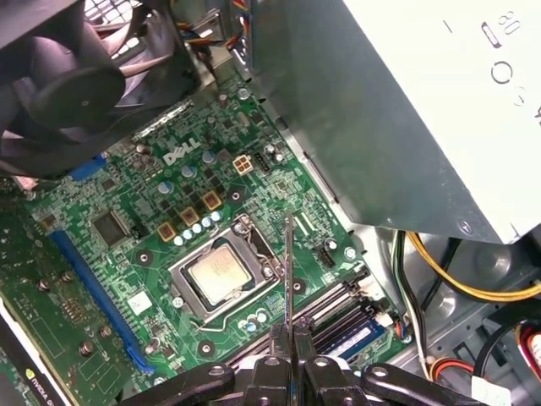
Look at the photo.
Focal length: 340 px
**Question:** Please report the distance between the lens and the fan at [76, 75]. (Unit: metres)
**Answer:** 0.117 metres.

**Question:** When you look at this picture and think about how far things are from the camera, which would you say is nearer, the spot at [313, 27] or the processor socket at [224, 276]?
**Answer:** The spot at [313, 27], it seems.

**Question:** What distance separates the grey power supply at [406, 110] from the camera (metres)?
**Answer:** Roughly 0.096 metres from the viewpoint.

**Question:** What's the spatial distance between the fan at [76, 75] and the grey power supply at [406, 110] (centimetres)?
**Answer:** Looks like 11.1 centimetres.

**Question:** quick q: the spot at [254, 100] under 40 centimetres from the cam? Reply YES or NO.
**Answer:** YES

